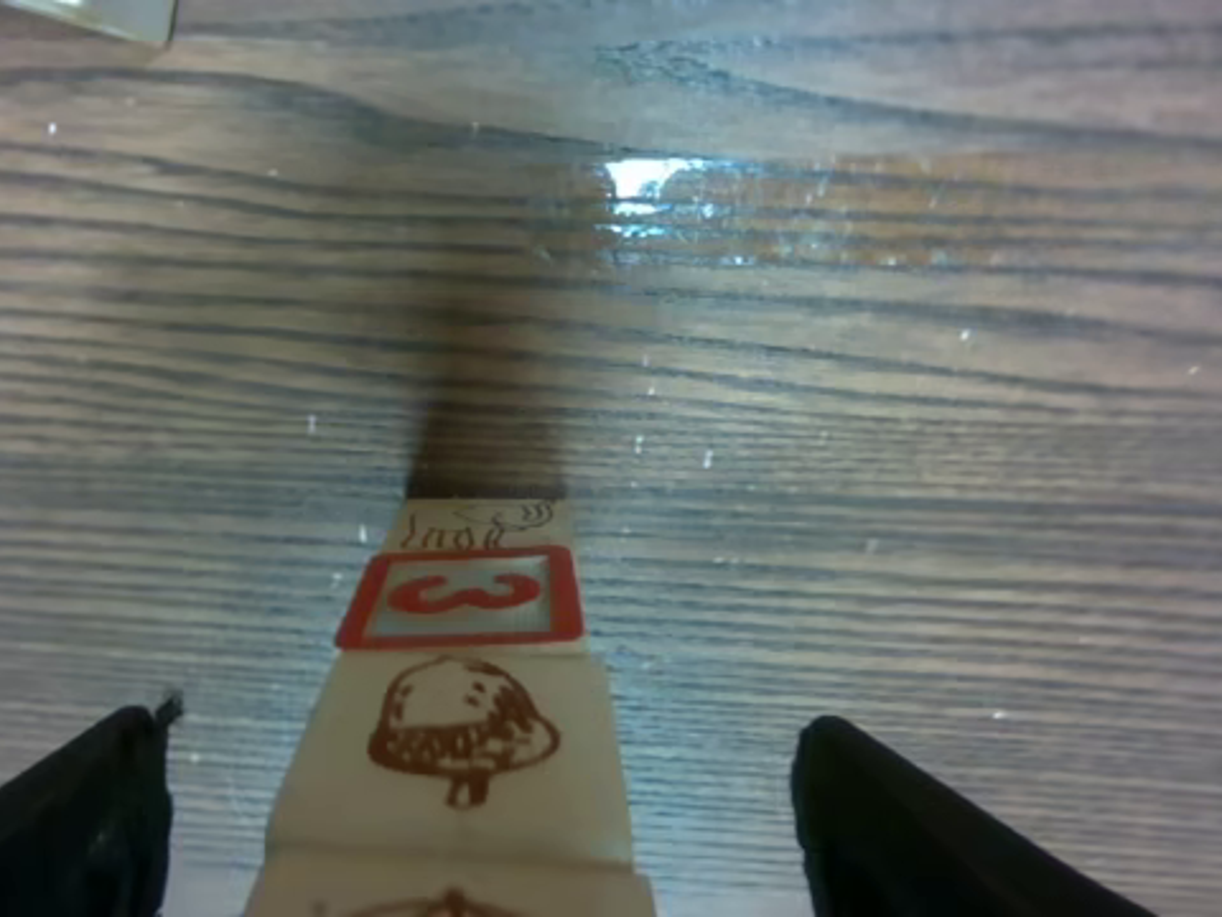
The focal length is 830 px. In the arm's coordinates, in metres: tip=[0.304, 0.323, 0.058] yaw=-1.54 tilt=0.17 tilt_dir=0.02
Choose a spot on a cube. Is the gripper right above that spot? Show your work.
Cube: at (454, 755)
Spot straight below the gripper: (502, 554)
Error right in the picture ≈ -0.005 m
Error up in the picture ≈ 0.011 m (measured parallel to the ground, though from here the point appears below the landing spot)
Picture right, in the arm's axes = (cos(yaw), sin(yaw)) = (cos(-1.54), sin(-1.54)) = (0.031, -1.000)
Picture up, in the arm's axes = (-sin(yaw), cos(yaw)) = (1.000, 0.031)
Move = error right · picture right + error up · picture up = -0.005 · (0.031, -1.000) + 0.011 · (1.000, 0.031) = (0.011, 0.005) m
Goal = tip + move = (0.304, 0.323) + (0.011, 0.005) = (0.315, 0.328) m
Length of the move = √(0.011² + 0.005²) = 0.012 m
Lined up (within 0.02 m)? 0.012 < 0.02, so yes
